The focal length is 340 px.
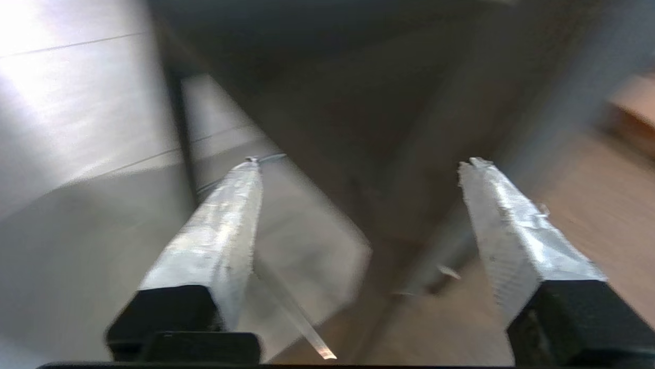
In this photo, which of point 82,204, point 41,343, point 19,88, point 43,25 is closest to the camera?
point 41,343

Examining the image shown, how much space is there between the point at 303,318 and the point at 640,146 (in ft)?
4.64

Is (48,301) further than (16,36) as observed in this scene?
No

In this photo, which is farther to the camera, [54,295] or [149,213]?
[149,213]

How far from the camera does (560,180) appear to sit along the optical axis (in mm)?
1192

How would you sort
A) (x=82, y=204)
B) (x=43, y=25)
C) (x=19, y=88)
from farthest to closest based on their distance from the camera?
(x=43, y=25), (x=19, y=88), (x=82, y=204)

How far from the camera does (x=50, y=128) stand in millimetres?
937

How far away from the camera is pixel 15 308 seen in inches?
25.52

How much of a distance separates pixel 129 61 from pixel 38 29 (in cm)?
35.4

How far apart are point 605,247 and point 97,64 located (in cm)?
172.8

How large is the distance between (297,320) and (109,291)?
390mm

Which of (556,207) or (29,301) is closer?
(29,301)

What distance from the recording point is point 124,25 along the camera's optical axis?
1.33 metres

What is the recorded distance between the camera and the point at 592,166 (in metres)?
1.28

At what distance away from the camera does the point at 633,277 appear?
96.4 centimetres

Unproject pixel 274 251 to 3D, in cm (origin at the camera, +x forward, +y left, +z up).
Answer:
(81.6, 12.6, -16.1)

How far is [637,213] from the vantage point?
1.15 m

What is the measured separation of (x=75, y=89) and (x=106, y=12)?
513 millimetres

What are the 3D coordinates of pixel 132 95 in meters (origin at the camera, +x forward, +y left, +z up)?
(1.082, 0.614, 0.281)

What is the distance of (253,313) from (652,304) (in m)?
1.07

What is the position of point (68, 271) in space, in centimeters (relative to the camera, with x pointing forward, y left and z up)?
(70.6, 53.8, -18.2)

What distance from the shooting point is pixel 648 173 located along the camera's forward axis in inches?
50.55

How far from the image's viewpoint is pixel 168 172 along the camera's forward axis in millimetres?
914
